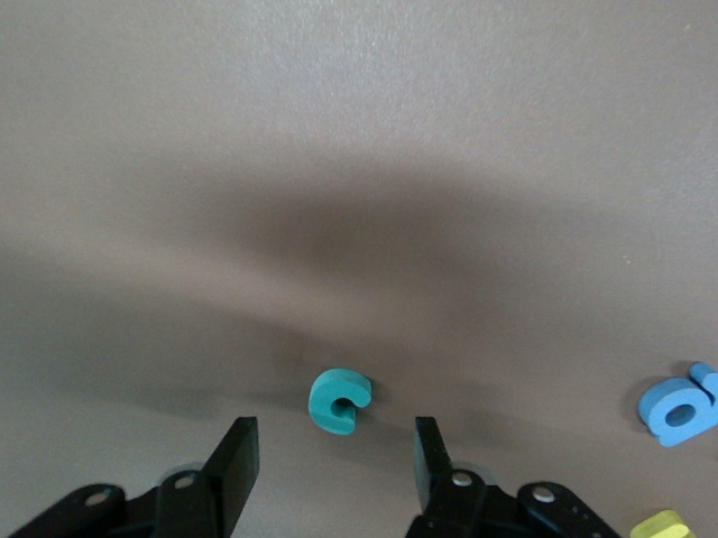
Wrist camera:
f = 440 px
Query: What's the z-distance of the surface at (479,388) from the camera? Use mm.
Result: 171
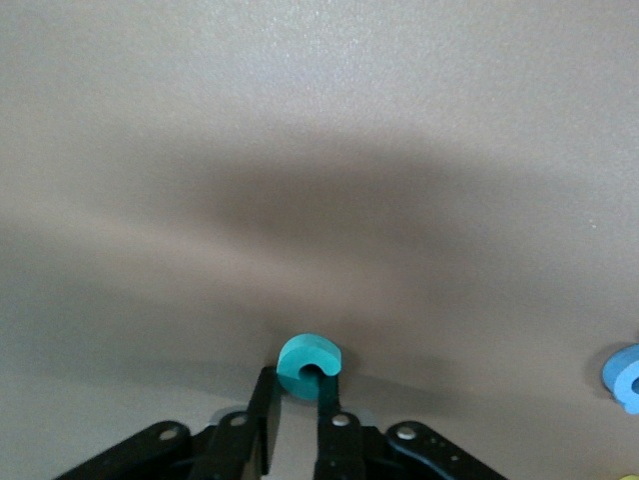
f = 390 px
Query: What's the z-distance of the surface at (284,427) from the camera? Use mm.
Result: 166
